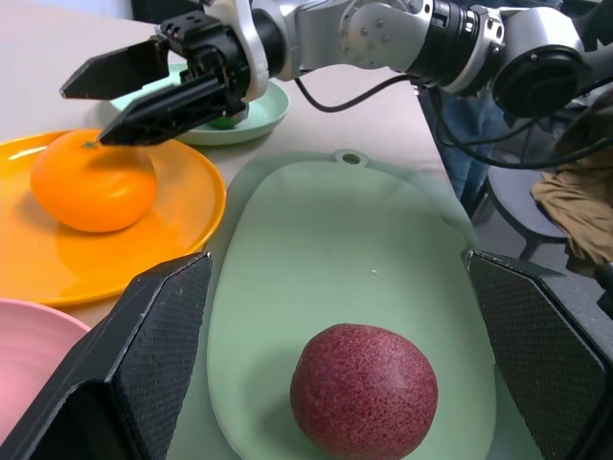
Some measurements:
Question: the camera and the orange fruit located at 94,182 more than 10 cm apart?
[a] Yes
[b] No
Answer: a

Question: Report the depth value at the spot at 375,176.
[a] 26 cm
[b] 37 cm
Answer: b

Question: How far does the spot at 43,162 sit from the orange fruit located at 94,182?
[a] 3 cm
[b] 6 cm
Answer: a

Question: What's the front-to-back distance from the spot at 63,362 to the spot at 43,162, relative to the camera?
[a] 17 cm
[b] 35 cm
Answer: a

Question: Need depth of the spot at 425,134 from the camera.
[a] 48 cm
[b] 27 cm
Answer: a

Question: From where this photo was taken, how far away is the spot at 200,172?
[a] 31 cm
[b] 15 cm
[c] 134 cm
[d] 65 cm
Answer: a

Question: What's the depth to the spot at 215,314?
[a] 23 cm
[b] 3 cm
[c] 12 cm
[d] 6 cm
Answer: a

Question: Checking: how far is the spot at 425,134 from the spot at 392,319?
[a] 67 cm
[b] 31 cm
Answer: b

